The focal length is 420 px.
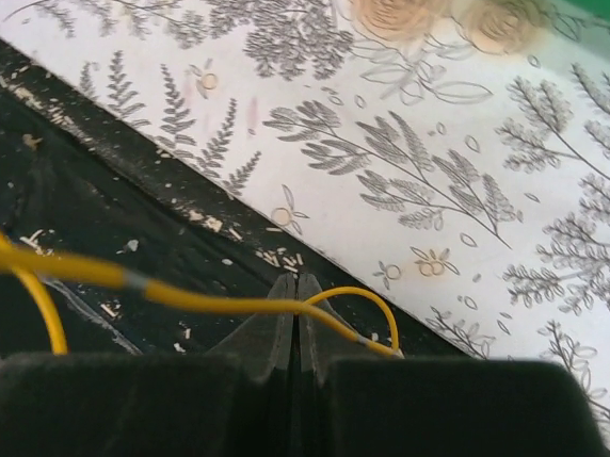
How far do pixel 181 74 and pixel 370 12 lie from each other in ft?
0.30

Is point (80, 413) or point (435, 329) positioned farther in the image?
point (435, 329)

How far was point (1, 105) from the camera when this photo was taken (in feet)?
0.78

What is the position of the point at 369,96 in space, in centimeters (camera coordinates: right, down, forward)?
(2.6, -5.4, 17.2)

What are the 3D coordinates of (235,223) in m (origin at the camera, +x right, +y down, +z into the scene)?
(-0.032, -0.002, 0.191)

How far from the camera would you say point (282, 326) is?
95mm

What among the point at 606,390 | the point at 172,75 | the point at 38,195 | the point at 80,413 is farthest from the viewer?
the point at 38,195

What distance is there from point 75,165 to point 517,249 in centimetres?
21.3

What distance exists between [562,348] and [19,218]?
264 mm

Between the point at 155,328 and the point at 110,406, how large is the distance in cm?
17.9

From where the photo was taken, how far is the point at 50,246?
0.720ft

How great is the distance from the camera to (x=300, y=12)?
0.599ft

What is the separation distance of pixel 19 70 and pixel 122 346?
168mm

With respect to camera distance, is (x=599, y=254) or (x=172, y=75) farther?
(x=172, y=75)

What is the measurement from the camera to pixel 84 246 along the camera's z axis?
21.3 centimetres

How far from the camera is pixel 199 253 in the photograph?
19.5cm

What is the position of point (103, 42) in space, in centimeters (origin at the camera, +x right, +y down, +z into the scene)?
(-10.3, -9.6, 21.3)

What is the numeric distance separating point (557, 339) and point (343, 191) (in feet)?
0.31

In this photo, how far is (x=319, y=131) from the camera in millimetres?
177

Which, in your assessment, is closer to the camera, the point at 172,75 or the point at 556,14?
the point at 556,14

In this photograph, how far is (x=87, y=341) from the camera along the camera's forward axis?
8.10 inches

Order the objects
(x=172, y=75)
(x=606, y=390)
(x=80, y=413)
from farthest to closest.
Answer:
(x=172, y=75) → (x=606, y=390) → (x=80, y=413)

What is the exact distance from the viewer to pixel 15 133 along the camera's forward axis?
232 millimetres
